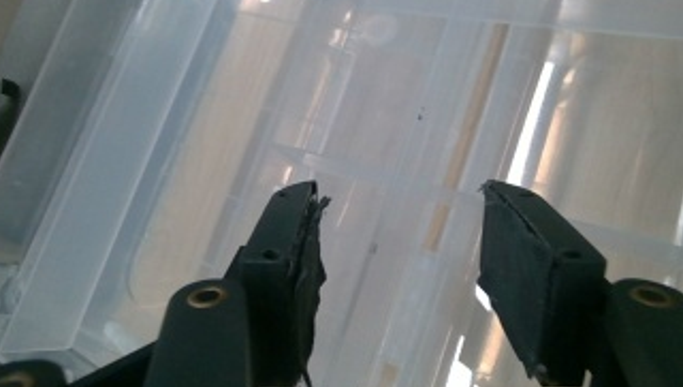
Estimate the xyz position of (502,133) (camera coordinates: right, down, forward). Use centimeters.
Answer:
(10.7, -4.0, 30.4)

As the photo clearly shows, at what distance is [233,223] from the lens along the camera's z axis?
37.1 cm

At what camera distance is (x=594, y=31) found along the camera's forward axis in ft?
0.95

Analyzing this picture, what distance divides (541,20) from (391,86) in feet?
0.36

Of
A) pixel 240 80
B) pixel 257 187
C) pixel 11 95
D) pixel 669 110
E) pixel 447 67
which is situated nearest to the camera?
pixel 669 110

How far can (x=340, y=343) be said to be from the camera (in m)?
0.31

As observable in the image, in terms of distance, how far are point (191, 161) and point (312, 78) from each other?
12.9 centimetres

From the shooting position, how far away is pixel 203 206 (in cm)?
38.7

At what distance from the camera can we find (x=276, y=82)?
0.39 m

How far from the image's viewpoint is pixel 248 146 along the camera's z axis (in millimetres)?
385

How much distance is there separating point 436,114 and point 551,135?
78 millimetres

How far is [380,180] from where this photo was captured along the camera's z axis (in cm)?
33.1

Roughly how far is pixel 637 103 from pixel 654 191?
0.06 m

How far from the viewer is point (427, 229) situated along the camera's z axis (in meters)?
0.31

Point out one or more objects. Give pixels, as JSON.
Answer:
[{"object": "clear lid", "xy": [562, 73]}]

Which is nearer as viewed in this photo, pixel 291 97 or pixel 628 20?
pixel 628 20

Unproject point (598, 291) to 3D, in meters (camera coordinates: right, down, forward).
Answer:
(0.040, 0.015, 0.070)

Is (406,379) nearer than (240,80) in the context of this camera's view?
Yes
